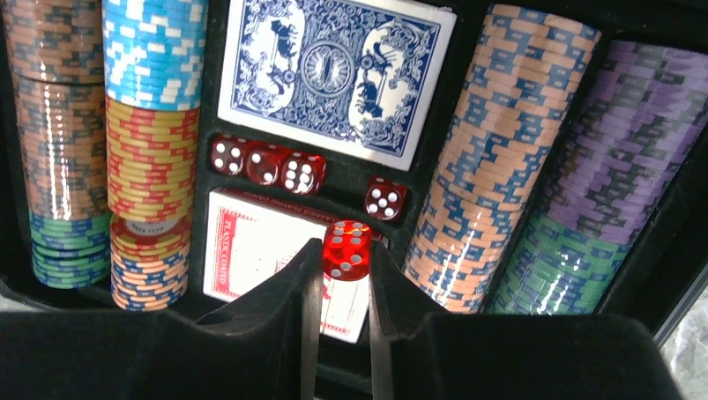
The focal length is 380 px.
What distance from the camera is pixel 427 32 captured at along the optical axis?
145 millimetres

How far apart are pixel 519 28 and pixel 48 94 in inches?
7.57

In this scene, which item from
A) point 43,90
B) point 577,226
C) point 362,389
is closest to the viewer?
point 577,226

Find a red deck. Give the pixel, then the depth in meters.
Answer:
(254, 248), 0.194 meters

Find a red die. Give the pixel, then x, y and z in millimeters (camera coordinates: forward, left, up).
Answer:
[347, 245], at (146, 2, -17)

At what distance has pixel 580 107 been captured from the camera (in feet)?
0.463

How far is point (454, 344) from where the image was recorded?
1.24 inches

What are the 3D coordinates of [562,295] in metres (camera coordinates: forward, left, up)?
(0.152, -0.084, -0.039)

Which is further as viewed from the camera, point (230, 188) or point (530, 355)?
point (230, 188)

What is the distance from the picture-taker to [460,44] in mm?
146

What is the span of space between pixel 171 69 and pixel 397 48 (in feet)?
0.301

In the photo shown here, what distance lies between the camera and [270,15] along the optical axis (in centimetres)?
15.5

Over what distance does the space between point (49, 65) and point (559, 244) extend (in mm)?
222

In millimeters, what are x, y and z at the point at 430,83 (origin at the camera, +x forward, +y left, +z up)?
(152, -31, 47)

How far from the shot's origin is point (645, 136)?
125 mm

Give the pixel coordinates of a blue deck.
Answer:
(332,64)

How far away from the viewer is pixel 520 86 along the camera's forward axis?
0.127 metres

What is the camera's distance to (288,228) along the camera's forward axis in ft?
0.611

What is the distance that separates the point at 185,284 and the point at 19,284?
9.0 cm
